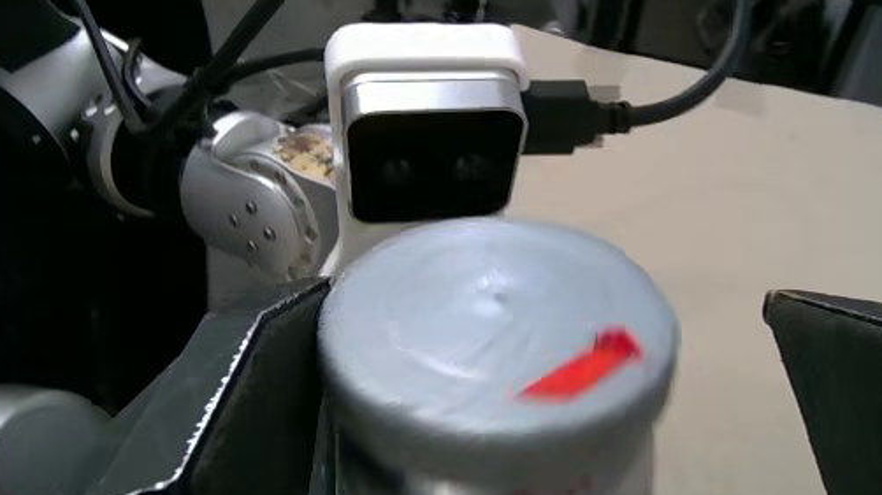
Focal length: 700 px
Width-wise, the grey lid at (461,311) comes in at 0.042 m.
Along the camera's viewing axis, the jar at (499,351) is 0.081 m out.
